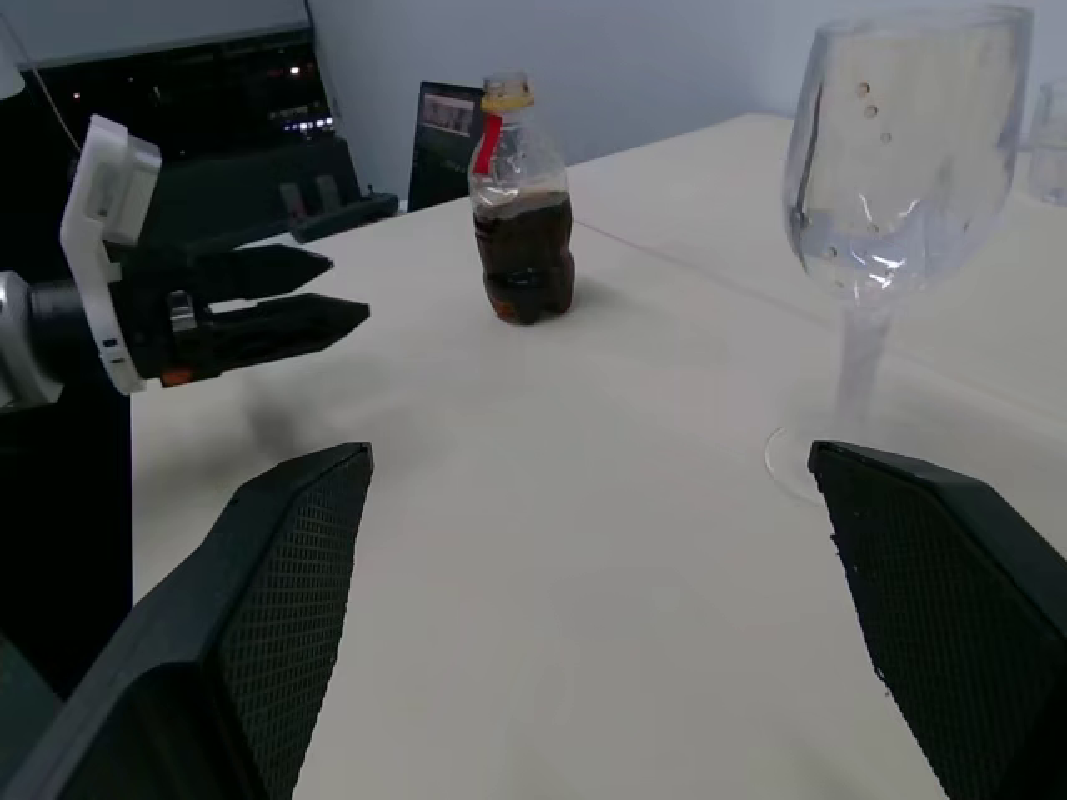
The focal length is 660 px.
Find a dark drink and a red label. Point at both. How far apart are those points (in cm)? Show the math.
Dark drink: at (524, 234), depth ≈ 40.7 cm
Red label: at (494, 120), depth ≈ 38.1 cm
Difference across the image ≈ 6.3 cm
Depth difference = 40.7 - 38.1 = 2.6 cm
Distance = √(difference across the image² + depth difference²) = √(6.3² + 2.6²) = 6.8 cm
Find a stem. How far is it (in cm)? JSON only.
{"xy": [864, 325], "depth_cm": 24.2}
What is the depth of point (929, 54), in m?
0.176
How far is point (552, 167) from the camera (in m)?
0.393
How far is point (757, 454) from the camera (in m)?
0.305
